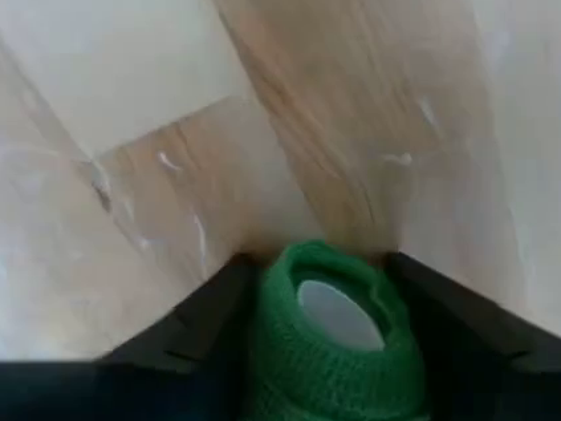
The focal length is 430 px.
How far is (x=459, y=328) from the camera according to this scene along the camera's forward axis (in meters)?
0.074

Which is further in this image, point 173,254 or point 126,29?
point 173,254

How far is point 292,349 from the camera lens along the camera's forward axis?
0.273 ft

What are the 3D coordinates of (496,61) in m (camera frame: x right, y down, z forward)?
(0.045, -0.031, 0.089)

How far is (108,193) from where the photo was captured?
0.333ft

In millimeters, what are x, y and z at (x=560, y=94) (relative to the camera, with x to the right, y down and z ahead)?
(61, -25, 93)

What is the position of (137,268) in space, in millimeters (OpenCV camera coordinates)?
(-37, 15, 113)

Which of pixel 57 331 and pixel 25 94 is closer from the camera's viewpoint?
pixel 25 94

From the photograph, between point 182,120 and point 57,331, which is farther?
point 57,331

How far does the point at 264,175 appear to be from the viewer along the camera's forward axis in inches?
3.97

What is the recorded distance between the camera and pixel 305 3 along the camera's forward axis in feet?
0.270

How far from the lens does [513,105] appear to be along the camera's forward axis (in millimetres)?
94

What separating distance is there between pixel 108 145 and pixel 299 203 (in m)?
0.046

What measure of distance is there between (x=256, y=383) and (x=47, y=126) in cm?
7.0

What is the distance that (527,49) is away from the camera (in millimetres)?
88

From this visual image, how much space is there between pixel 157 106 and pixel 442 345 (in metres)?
0.075

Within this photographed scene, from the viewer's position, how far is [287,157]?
0.099m

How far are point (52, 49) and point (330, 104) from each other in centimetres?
5.7

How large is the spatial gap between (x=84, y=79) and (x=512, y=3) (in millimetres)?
87

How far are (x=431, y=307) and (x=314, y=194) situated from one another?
1.44 inches

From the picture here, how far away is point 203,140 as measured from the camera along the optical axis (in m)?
0.096
